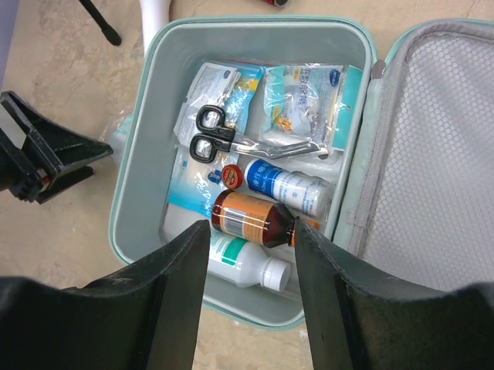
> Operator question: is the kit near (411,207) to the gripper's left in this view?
nope
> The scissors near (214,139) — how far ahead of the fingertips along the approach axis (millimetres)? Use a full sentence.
The forward distance from the fingertips along the tool axis to the scissors near (214,139) is 165 millimetres.
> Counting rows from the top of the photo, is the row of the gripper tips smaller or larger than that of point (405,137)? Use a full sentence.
The row number is larger for the gripper tips.
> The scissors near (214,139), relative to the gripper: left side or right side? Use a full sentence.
To reach the scissors near (214,139), the hand has to go left.
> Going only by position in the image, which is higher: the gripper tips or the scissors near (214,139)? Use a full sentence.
In the image, the scissors near (214,139) appears higher than the gripper tips.
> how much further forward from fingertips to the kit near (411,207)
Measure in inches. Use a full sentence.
The fingertips would draw level with the kit near (411,207) after a forward move of 1.6 inches.
